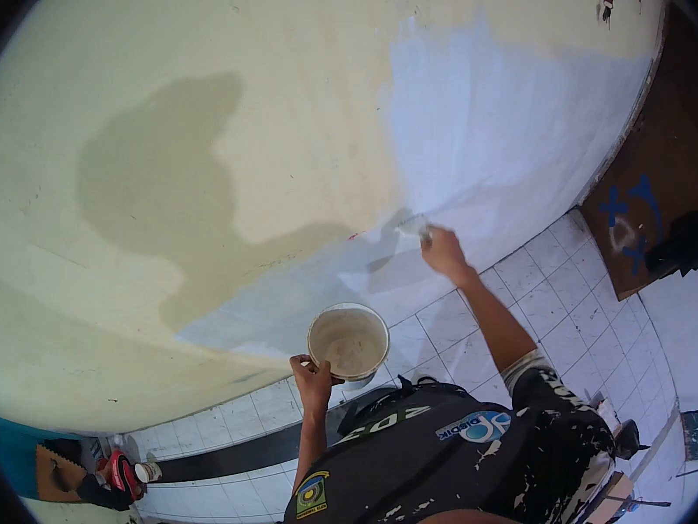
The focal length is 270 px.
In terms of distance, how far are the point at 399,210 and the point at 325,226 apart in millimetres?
177

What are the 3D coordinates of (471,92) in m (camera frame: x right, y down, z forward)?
(0.214, -0.299, 0.368)

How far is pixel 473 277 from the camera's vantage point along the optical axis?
45.4 centimetres

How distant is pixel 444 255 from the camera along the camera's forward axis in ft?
1.56

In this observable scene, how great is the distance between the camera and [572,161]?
0.81 meters

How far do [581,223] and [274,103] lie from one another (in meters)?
2.31

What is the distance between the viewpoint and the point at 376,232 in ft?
2.06

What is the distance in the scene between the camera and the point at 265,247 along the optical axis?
1.615 feet

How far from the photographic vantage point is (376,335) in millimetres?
758

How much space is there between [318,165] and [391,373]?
1340 mm

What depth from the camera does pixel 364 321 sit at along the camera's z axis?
0.76 meters

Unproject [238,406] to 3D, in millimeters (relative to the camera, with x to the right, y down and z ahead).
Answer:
(-802, 1030, 1607)

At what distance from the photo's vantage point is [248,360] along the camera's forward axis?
104.6 centimetres

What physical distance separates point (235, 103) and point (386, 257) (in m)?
0.59

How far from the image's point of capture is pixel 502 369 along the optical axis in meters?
0.39

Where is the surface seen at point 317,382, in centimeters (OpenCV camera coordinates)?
(-6.1, 22.9, 47.3)
